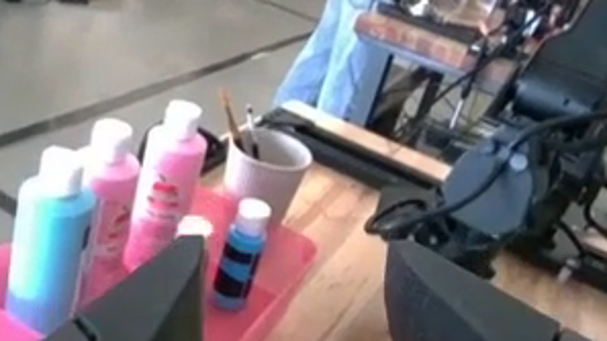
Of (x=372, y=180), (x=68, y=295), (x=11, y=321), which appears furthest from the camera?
(x=372, y=180)

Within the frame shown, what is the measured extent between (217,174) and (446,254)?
33.2 cm

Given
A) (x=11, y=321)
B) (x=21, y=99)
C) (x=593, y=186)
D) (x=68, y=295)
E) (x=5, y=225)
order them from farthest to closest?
(x=21, y=99) → (x=5, y=225) → (x=593, y=186) → (x=68, y=295) → (x=11, y=321)

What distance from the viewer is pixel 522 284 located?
30.74 inches

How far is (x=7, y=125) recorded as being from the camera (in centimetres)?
251.6

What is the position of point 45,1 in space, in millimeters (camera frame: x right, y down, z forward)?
(-1622, -1068, 4013)

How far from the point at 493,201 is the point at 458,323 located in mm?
432

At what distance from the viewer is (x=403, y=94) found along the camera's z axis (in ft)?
7.87

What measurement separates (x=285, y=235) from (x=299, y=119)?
1.297 ft

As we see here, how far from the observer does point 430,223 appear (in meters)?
0.54

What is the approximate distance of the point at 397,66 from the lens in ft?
6.96

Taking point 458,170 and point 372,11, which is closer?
point 458,170

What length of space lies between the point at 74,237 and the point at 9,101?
255.7 cm

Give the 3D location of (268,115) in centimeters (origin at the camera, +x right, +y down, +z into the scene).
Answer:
(-5.2, -7.9, 95.1)

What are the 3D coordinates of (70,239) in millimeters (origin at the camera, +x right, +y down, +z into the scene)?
(-152, 45, 418)

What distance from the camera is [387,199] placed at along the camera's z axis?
1.898 ft

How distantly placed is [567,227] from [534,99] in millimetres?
368

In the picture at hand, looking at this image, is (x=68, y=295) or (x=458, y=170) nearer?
(x=68, y=295)

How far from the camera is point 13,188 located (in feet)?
7.02

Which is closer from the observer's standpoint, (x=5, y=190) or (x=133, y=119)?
(x=5, y=190)

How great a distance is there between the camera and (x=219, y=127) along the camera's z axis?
3.07m

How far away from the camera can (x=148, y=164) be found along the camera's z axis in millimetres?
540

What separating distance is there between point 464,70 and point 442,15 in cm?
30.4
